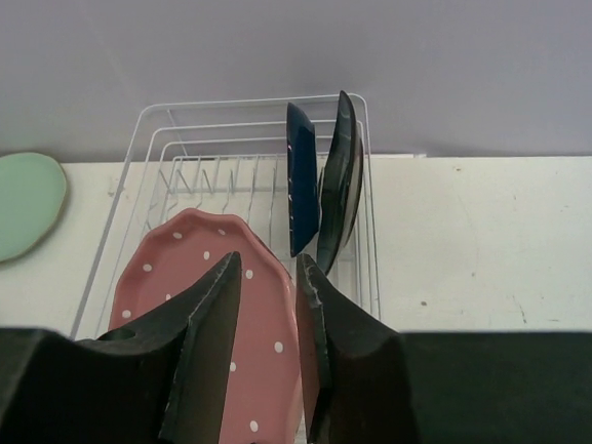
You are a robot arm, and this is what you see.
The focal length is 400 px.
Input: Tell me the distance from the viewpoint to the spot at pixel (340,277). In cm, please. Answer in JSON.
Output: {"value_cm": 51.2}
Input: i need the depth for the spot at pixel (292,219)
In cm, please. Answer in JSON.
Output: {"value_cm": 41.5}
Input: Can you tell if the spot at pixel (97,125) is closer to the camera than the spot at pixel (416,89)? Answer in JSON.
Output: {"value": false}
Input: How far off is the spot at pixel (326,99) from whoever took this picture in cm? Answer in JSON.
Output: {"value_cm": 52.7}
